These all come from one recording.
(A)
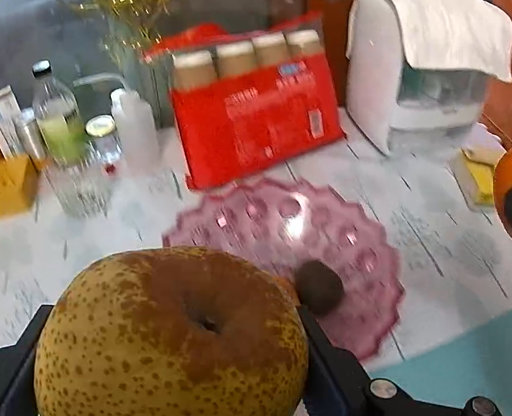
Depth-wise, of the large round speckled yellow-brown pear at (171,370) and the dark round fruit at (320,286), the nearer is the large round speckled yellow-brown pear.
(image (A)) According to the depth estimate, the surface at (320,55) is 22.6 in from the camera.
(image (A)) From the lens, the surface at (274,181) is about 19.6 in away.
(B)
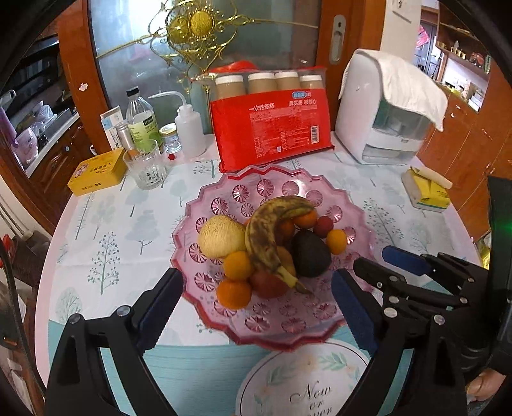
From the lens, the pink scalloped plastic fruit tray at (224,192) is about 12.4 in away.
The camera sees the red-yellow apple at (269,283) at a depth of 8.9 in.
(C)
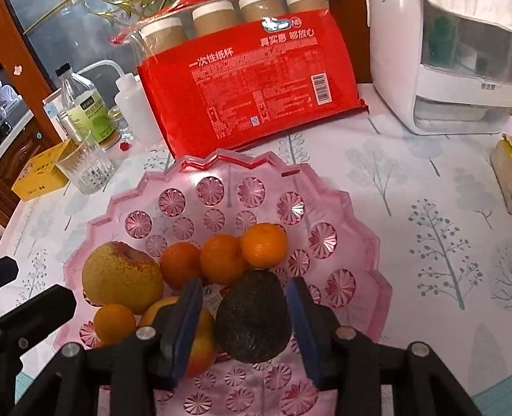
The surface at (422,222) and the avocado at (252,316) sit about 8.1 in from each other.
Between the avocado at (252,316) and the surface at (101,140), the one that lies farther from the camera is the surface at (101,140).
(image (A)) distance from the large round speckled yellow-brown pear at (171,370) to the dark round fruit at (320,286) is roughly 14.1 in
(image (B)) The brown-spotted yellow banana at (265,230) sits 8.7 in from the camera.
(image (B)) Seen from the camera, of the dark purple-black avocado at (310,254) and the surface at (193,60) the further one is the surface at (193,60).
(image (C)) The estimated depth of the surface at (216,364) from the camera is 7.6 in.
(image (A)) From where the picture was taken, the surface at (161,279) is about 3.1 in away.
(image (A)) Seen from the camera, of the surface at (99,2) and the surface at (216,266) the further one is the surface at (99,2).
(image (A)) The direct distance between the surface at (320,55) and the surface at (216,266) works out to 22.1 in.
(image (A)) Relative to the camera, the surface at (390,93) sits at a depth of 22.0 in.
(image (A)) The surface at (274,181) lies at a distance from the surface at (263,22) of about 13.6 in.
